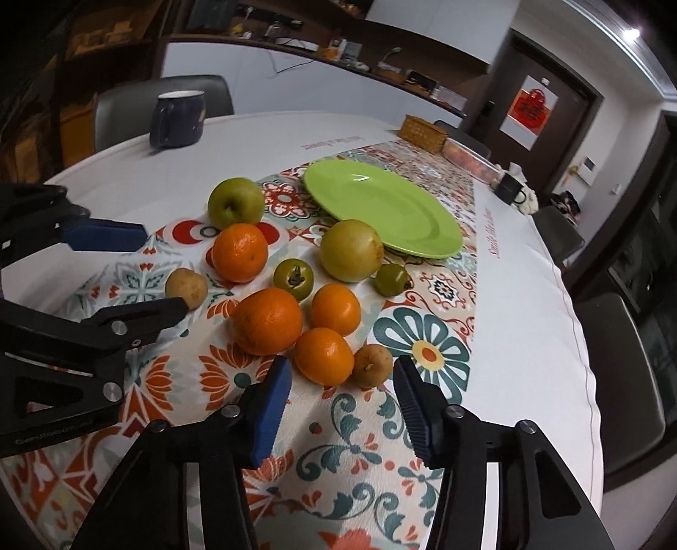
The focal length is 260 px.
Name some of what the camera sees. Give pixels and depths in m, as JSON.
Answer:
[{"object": "green apple", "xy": [235, 201], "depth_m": 0.181}, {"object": "yellow-green pear", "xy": [351, 250], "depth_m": 0.184}, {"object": "green plate", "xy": [381, 203], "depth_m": 0.328}, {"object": "wicker box", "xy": [423, 133], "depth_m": 0.775}, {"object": "dark blue mug", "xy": [178, 119], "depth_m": 0.258}]

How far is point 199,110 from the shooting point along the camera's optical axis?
275 mm

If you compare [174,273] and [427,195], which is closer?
[174,273]

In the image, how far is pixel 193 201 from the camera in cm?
22.4

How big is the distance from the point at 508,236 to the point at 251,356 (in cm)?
56.2

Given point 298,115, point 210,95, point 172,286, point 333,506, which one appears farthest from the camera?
point 298,115

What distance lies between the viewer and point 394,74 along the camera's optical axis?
4.841 feet

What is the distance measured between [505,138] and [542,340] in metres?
2.289

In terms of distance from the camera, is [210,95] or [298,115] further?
[298,115]

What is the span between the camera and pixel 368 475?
0.390 ft

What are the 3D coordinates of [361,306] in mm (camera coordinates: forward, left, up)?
(203, -15, -12)

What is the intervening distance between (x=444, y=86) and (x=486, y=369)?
7.427 ft

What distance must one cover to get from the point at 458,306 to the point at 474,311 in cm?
2.3

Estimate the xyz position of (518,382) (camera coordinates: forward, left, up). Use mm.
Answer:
(204, -175, -90)

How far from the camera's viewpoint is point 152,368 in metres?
0.117

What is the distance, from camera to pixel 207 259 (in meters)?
0.183

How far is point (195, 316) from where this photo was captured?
0.490ft

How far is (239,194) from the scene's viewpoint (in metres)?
0.181
